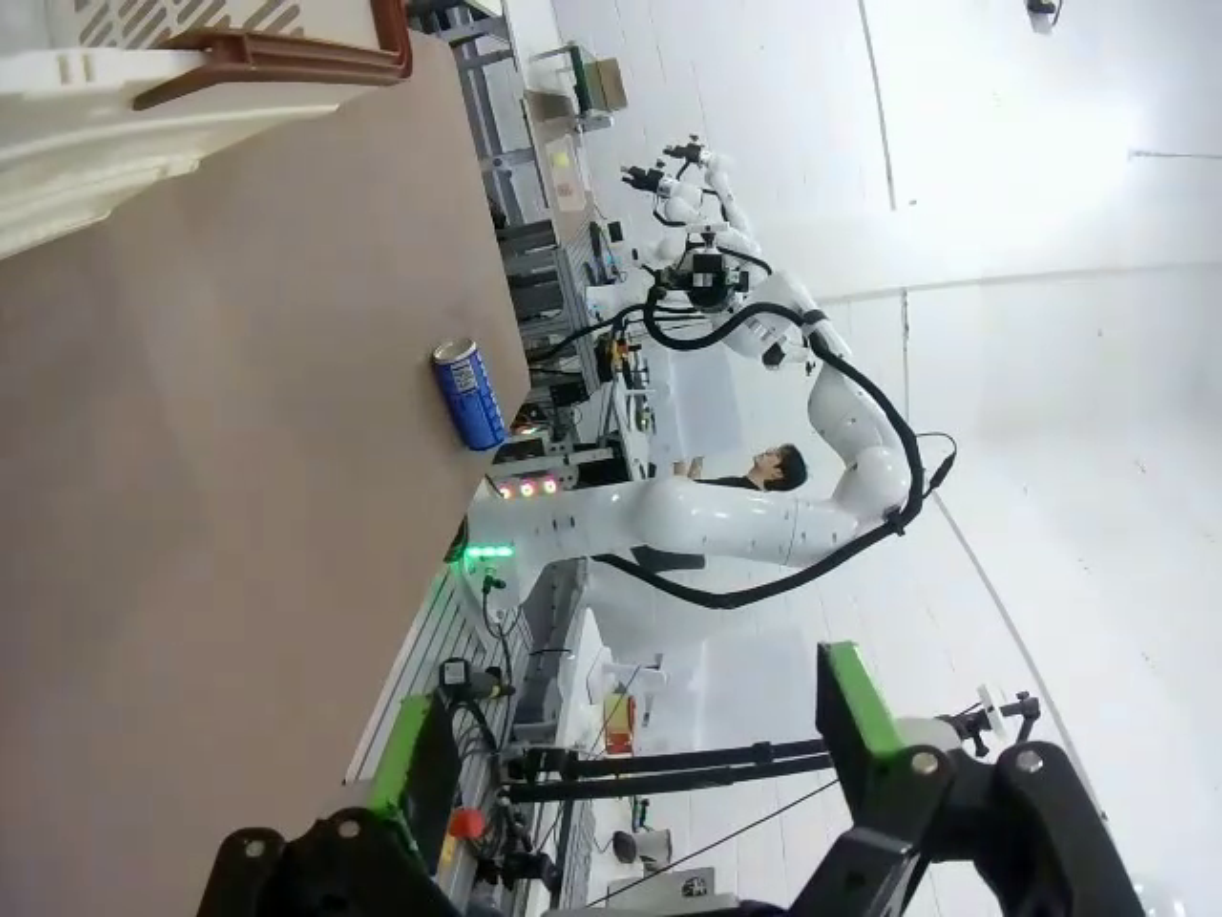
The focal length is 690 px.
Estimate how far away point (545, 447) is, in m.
2.754
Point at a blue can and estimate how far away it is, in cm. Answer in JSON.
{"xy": [461, 371], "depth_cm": 74.7}
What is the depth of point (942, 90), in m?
3.278
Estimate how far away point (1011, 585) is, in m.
3.103
